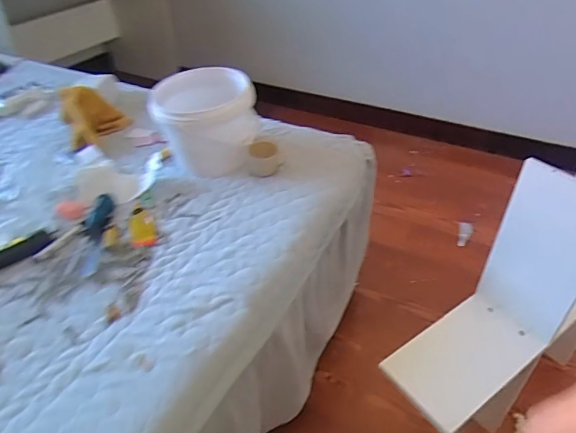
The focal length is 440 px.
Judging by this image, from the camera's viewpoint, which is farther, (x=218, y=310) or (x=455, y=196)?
(x=455, y=196)

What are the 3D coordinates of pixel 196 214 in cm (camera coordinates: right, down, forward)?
(-17.0, -0.3, 82.5)

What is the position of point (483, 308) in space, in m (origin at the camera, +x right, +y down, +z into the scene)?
(0.356, 0.168, 0.807)

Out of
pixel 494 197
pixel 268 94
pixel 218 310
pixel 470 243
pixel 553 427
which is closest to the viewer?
pixel 553 427

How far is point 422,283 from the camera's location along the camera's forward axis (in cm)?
124.1

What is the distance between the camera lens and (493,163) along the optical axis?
1.693 meters

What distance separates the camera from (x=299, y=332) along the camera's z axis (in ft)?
2.638

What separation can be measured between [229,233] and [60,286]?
0.933 feet

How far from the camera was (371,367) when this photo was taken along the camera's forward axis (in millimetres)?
1048

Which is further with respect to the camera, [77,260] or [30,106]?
[30,106]

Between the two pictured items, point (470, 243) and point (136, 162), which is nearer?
point (136, 162)

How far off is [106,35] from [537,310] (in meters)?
2.241

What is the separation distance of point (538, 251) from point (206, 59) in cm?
231.8

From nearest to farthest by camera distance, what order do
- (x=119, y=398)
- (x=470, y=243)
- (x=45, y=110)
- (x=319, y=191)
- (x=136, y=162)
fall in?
1. (x=119, y=398)
2. (x=319, y=191)
3. (x=136, y=162)
4. (x=45, y=110)
5. (x=470, y=243)

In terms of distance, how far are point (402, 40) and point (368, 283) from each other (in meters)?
0.646

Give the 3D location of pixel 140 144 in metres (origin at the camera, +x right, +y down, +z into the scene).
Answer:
(-0.340, -0.165, 1.024)

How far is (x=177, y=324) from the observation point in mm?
634

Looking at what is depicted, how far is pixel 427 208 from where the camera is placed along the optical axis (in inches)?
59.13

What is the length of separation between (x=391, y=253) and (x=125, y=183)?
79.7 cm

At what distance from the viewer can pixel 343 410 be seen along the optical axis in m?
0.977

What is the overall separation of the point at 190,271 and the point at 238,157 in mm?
276

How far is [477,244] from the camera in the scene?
1358 mm

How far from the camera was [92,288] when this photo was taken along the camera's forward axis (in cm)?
70.8
